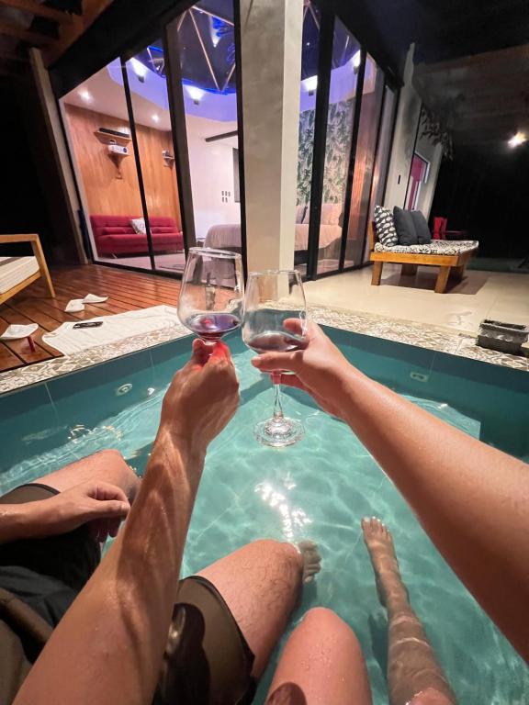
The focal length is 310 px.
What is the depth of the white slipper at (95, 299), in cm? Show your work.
Edges: (82, 298), (107, 300)
Physical size parallel to the image plane ~ 27.7 cm
Size in pixels = sqrt((107 - 82)**2 + (300 - 298)**2) = 25 px
Distance = focal length * physical size / size in pixels = 310 * 27.7 / 25 = 343.5 cm
